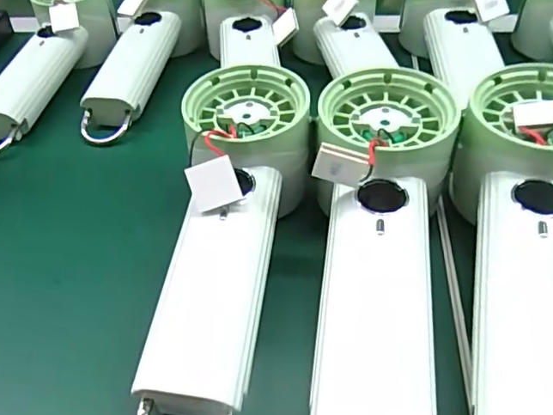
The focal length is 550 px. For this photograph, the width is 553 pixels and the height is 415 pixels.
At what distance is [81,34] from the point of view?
416 millimetres

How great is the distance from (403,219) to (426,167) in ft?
0.10

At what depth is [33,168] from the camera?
345 millimetres

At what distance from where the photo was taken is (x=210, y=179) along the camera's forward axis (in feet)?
0.78

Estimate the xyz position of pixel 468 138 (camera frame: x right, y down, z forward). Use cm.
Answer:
(8.8, -3.3, 26.9)

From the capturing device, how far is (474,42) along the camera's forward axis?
39.9 cm

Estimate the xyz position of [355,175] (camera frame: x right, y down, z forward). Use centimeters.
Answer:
(3.2, -1.4, 23.5)

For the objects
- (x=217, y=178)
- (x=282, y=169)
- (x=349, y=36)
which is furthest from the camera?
(x=349, y=36)

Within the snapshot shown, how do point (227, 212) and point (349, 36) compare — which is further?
point (349, 36)

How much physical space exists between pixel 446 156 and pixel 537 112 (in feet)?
0.17

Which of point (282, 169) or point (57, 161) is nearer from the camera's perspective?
point (282, 169)

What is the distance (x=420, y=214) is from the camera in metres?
0.25

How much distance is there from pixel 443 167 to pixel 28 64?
319 mm

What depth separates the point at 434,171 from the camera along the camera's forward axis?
261 mm

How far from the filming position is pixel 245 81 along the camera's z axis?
0.963 feet

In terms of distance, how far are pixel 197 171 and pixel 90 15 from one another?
0.26 metres

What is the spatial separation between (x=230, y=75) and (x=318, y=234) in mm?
96

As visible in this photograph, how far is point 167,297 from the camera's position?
0.736 ft

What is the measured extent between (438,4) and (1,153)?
0.33m

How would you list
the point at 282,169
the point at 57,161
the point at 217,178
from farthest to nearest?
the point at 57,161 > the point at 282,169 > the point at 217,178

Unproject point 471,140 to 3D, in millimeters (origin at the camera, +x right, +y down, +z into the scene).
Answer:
(89, -32, 268)

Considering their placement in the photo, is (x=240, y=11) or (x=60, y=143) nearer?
(x=60, y=143)

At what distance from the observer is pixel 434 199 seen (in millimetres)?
292
